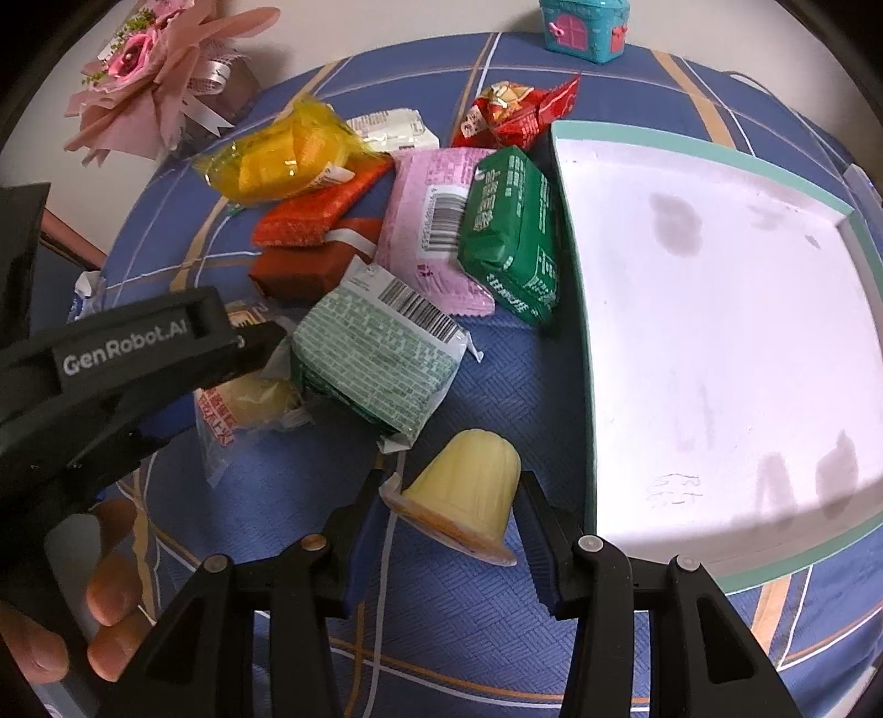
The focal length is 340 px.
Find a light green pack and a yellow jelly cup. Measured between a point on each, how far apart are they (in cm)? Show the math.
Light green pack: pixel (374, 359), depth: about 11.9 cm
Yellow jelly cup: pixel (469, 486), depth: about 9.9 cm
Offset in the image plane: about 5.1 cm
Depth offset = 11.9 - 9.9 = 2.0 cm
Straight-line distance = sqrt(offset in the image plane^2 + depth offset^2) = sqrt(5.1^2 + 2.0^2) = 5.5 cm
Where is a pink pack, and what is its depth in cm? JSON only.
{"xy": [429, 220], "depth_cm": 13.4}
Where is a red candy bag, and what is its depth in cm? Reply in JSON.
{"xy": [514, 110], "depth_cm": 12.5}
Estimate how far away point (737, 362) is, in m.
0.118
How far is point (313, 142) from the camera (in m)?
0.129
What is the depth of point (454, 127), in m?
0.187
